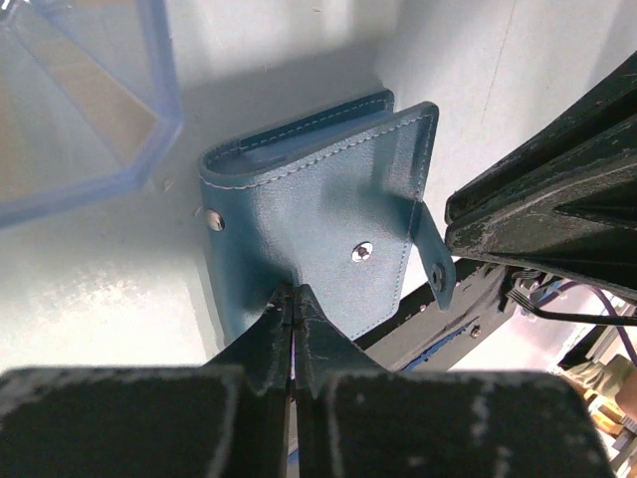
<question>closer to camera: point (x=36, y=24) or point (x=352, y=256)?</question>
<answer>Point (x=36, y=24) is closer.</answer>
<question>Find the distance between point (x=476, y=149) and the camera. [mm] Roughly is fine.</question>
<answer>About 204 millimeters.</answer>
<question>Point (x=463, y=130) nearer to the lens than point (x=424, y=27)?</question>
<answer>no</answer>
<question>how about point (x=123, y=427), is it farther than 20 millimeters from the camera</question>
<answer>yes</answer>
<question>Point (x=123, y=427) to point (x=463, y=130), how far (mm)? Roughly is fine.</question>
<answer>My estimate is 184 millimeters.</answer>
